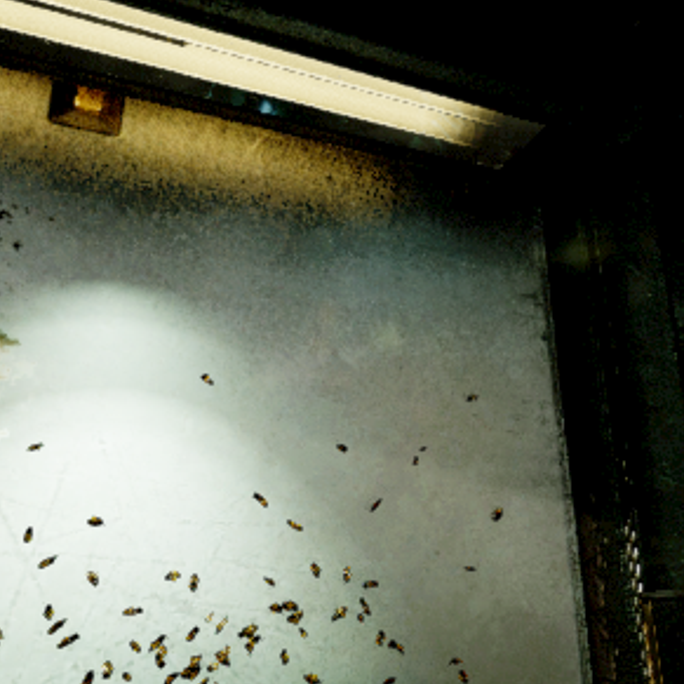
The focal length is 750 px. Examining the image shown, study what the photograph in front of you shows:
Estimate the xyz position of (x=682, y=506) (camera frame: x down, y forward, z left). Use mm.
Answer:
(465, 2034, -971)

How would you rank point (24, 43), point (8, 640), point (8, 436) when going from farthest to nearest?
point (24, 43), point (8, 436), point (8, 640)

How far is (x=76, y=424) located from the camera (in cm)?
158

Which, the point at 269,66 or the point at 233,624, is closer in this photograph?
the point at 233,624

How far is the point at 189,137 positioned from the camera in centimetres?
185

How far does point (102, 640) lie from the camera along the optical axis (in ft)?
4.86

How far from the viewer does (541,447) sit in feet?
6.33

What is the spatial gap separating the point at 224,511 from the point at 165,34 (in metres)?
1.01

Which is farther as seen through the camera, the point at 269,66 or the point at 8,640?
the point at 269,66

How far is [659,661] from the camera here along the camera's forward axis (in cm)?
186

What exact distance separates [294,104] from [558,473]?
3.82 feet

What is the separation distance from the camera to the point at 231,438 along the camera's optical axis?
5.47 feet

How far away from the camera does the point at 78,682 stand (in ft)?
4.76

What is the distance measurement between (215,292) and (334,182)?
448mm

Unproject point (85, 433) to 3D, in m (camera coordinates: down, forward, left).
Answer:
(0.17, 1.58, 0.48)

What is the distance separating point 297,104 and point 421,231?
17.9 inches

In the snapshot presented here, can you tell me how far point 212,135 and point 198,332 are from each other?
19.9 inches

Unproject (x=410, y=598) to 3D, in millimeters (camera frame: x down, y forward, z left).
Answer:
(563, 1694, -162)

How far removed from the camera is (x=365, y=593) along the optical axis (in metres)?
1.67

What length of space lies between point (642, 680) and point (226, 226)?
1.51 m

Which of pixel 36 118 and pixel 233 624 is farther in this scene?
pixel 36 118

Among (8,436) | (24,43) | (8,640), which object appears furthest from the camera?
(24,43)

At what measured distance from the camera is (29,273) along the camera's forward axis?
1631mm
